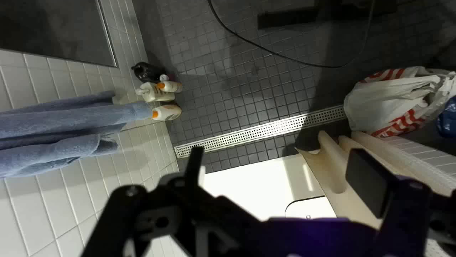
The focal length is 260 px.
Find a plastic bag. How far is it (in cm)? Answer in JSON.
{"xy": [398, 99], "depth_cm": 106.1}
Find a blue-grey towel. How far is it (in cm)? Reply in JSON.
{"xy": [54, 132], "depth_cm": 62.2}
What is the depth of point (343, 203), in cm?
68.9
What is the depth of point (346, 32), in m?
1.24
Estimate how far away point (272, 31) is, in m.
1.31
